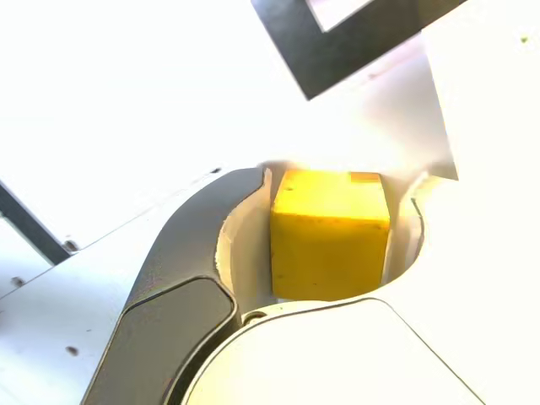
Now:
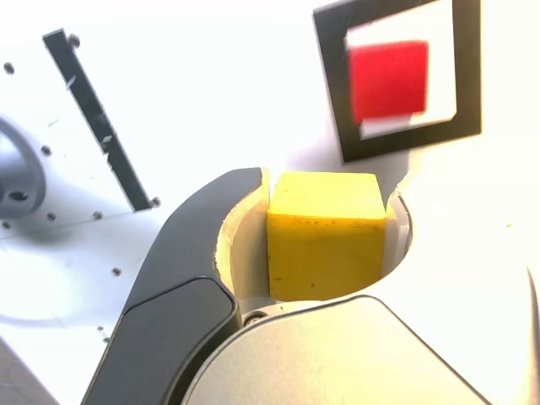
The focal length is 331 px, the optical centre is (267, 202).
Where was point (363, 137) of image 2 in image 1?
[326, 33]
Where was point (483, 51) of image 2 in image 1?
out of view
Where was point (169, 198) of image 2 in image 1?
[83, 236]
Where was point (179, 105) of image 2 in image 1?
[31, 89]
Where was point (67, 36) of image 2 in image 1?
out of view
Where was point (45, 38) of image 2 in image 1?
out of view
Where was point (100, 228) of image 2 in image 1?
[28, 297]
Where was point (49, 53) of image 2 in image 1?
out of view
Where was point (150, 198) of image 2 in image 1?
[62, 243]
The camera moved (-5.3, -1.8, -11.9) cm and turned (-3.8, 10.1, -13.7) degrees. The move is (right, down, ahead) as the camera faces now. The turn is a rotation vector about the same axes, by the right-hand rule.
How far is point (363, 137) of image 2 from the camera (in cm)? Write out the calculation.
Match in image 1: (326, 33)
Lens distortion: small
With the camera's turn undone = (326, 33) rotated by (3.8, -10.1, 13.7) degrees = (310, 22)
Disparity in y = 22 - 137 = -115 px
Pixels from centre = 22 - 202 = -180 px
Depth = (focal length · move down - pixels from centre · move ahead) / disparity = (331 · (-1.8) - (-180) · (-11.9)) / (-115) = (-595.8 - 2142) / (-115) = -2737.8 / (-115) = 23.8 cm
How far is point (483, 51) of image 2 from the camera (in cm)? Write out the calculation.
Match in image 1: out of view, so can't triangulate
Depth by eye ≈ 20.3 cm
